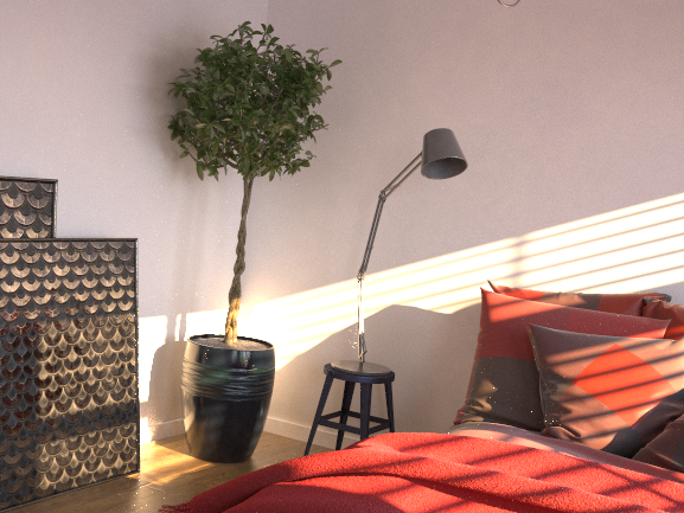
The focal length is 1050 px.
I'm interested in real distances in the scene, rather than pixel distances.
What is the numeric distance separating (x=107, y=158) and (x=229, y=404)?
1226mm

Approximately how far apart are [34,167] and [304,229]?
1586mm

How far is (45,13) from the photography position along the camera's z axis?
413 cm

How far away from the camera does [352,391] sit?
5.07 m

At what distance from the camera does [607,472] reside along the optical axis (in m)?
2.96

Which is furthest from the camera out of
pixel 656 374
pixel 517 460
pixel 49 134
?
pixel 49 134

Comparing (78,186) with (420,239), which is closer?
(78,186)

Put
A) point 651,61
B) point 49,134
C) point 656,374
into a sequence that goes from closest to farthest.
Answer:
point 656,374, point 49,134, point 651,61

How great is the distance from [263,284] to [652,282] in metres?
1.99

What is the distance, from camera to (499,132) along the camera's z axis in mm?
4840

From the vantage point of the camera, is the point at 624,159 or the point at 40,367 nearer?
the point at 40,367

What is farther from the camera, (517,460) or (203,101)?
(203,101)

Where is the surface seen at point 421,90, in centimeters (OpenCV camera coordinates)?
(38, -79, 503)

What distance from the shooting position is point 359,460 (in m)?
2.92

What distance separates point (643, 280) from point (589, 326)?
544 millimetres

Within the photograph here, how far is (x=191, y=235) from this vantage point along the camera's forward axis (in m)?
5.13

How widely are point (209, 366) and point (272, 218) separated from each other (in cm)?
104

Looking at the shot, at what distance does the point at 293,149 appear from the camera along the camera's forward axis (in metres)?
4.70

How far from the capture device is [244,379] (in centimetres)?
473

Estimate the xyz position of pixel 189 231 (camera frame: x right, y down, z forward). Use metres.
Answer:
(-0.75, -0.12, 5.11)

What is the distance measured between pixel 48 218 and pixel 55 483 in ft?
3.46

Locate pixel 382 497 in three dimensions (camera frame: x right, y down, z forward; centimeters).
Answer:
(11, 64, 280)

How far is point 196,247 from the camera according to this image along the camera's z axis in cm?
518
